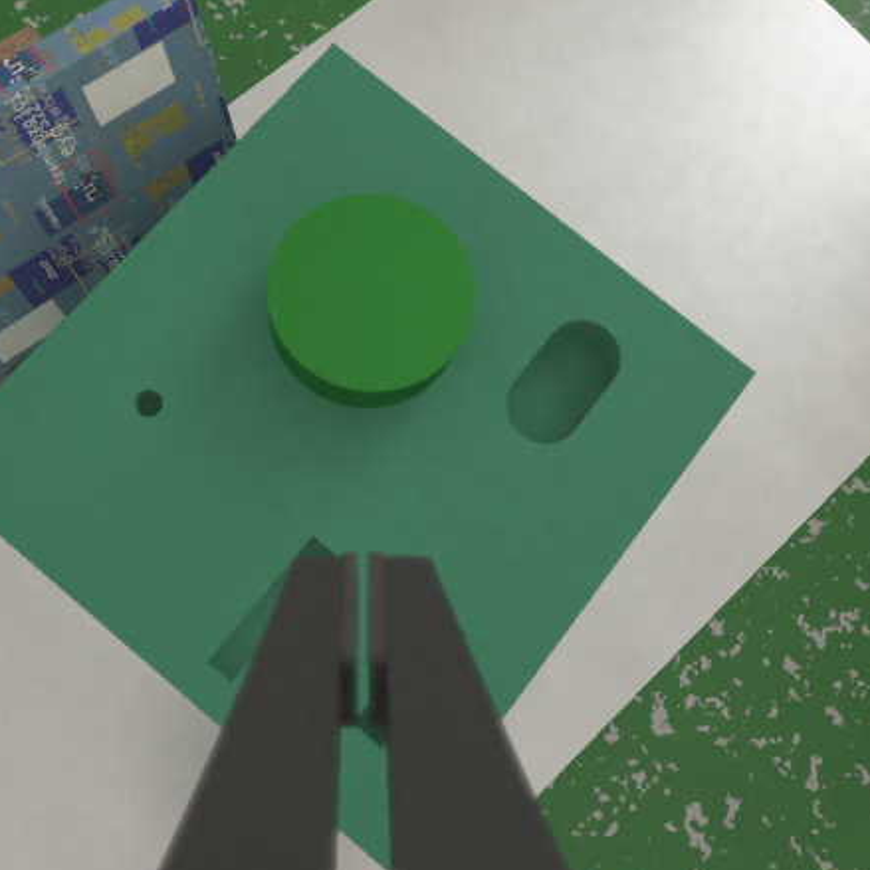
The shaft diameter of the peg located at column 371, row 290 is 0.05 metres.
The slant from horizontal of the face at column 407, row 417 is 0 deg.
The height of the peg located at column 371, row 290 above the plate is 0.02 metres.
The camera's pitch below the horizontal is 75 deg.
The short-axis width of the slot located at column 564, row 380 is 0.02 metres.
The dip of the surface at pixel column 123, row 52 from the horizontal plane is 75 deg.
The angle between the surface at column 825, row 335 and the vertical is 90 deg.
